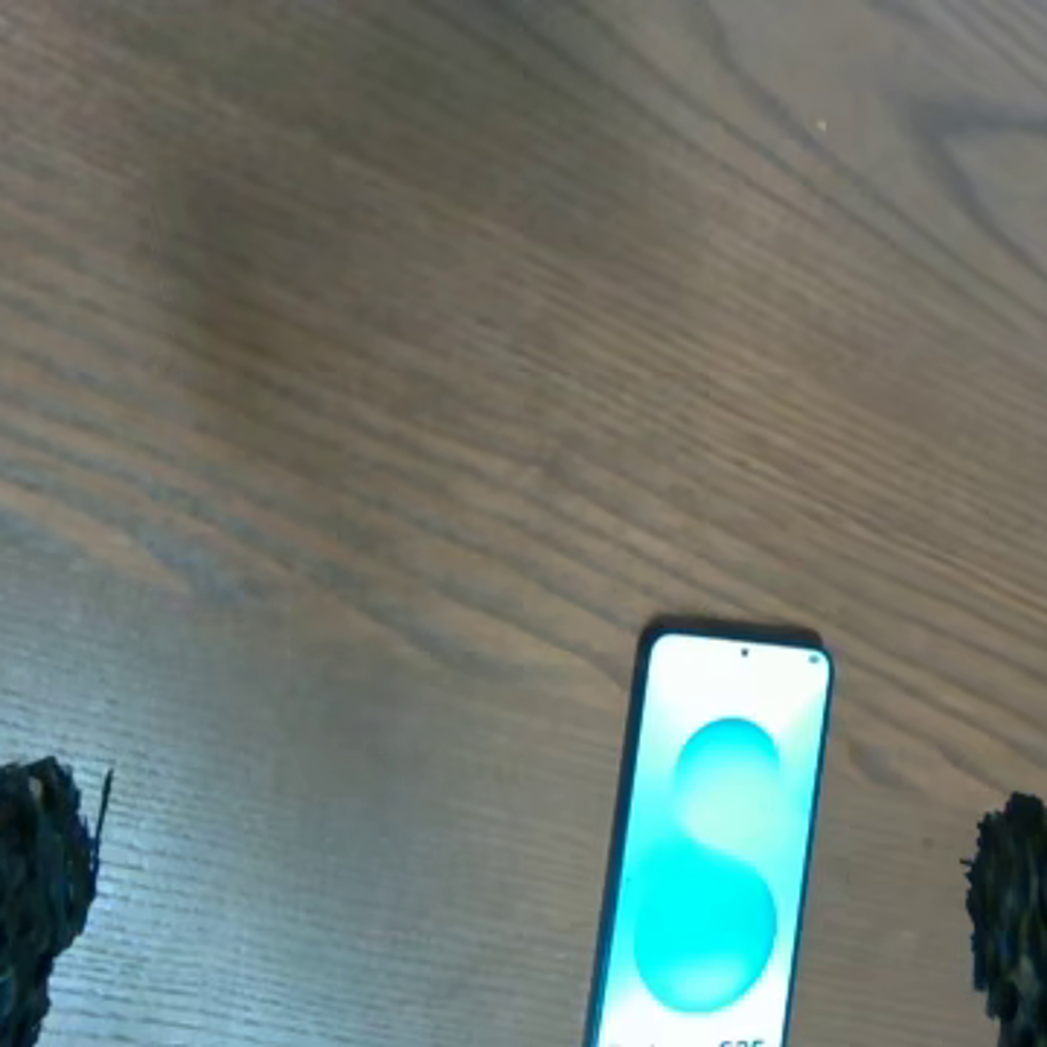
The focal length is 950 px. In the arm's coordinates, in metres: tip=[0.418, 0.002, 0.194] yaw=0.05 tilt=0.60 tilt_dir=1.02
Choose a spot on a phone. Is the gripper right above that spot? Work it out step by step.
Phone: pixel (734, 682)
Where the gripper would land: (283, 656)
Offset right in the image ≈ 0.149 m
Offset up in the image ≈ -0.011 m
Image right, in the arm's axes = (cos(yaw), sin(yaw)) = (cos(0.05), sin(0.05)) = (0.999, 0.050)
Image up, in the arm's axes = (-sin(yaw), cos(yaw)) = (-0.050, 0.999)
Move = offset right · image right + offset up · image up = 0.149 · (0.999, 0.050) + (-0.011) · (-0.050, 0.999) = (0.149, -0.004) m
Goal = tip + move = (0.418, 0.002) + (0.149, -0.004) = (0.567, -0.002) m
Length of the move = √(0.149² + (-0.004)²) = 0.149 m
Lined up (within 0.02 m)? 0.149 ≥ 0.02, so no
